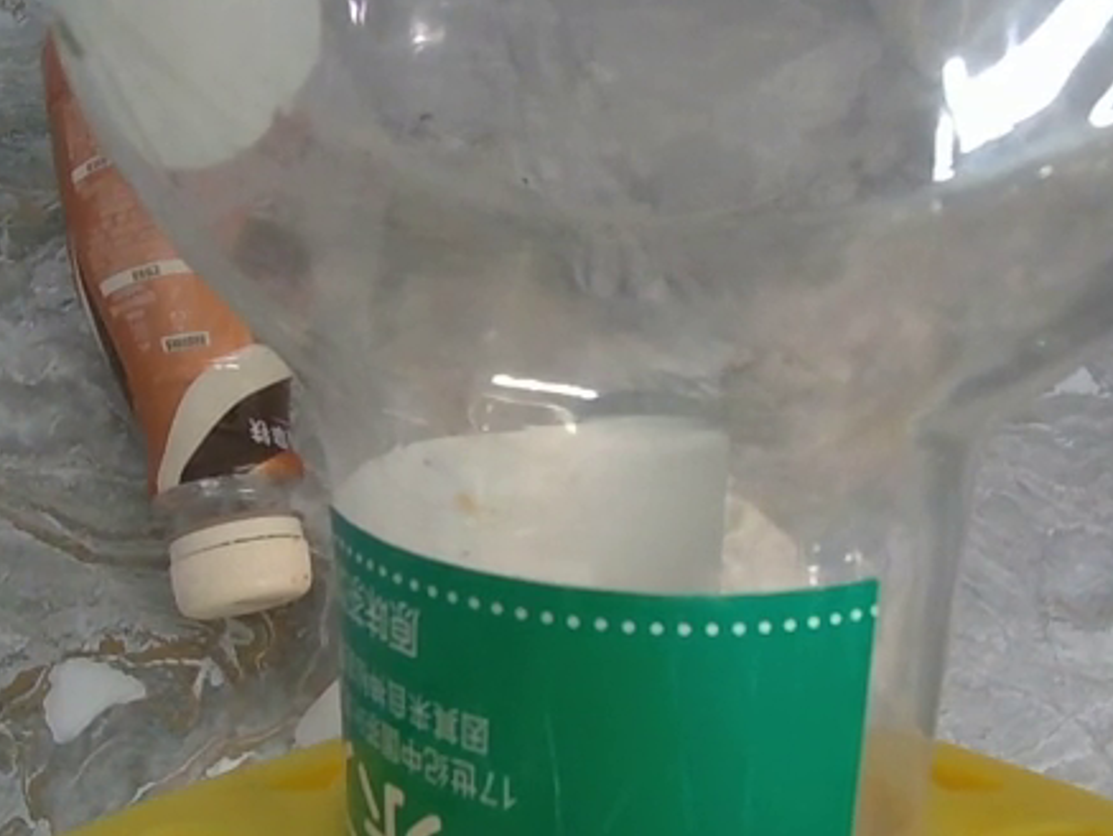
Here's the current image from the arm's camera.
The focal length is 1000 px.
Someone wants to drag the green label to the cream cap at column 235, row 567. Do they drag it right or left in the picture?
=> Left
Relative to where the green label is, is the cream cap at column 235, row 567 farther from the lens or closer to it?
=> Farther
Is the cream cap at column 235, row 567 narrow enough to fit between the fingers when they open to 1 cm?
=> No
